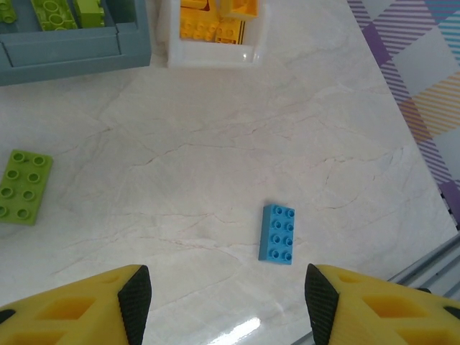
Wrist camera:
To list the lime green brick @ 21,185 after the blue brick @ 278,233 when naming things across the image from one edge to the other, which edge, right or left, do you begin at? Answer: Right.
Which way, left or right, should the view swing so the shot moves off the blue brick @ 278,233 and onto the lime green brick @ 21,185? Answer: Left.
